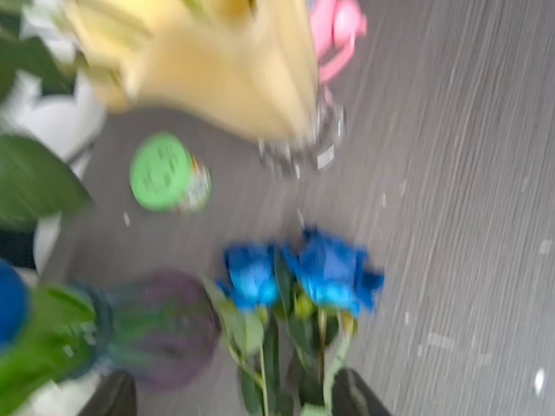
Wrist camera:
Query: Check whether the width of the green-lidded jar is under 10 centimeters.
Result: yes
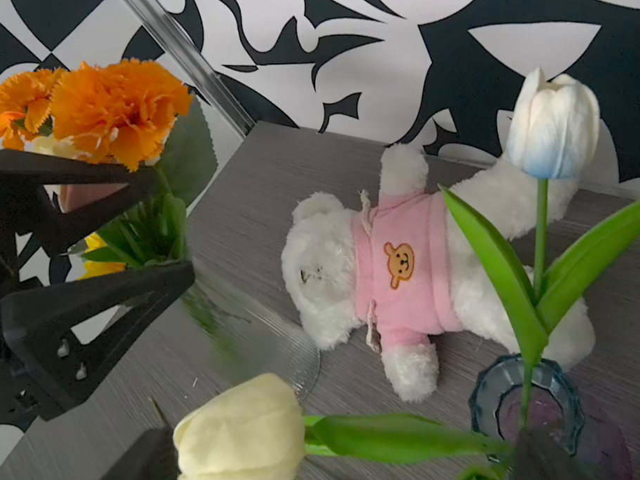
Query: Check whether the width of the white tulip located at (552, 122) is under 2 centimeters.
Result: no
